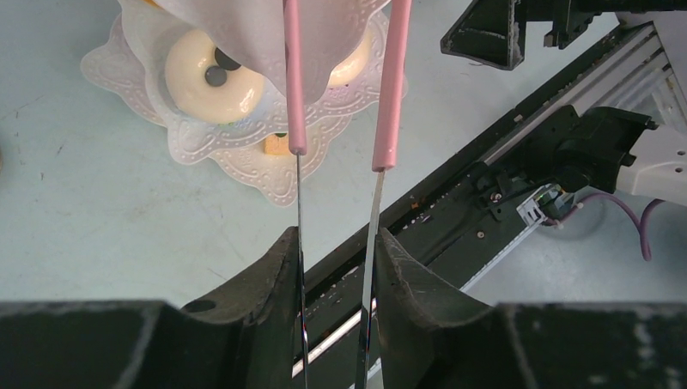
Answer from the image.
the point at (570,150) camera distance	405 mm
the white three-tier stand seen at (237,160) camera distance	404 mm
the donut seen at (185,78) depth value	258 mm
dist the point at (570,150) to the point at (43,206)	557 mm
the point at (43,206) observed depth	367 mm
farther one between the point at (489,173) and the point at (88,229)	the point at (489,173)
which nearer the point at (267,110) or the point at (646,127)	the point at (267,110)
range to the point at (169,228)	401 mm
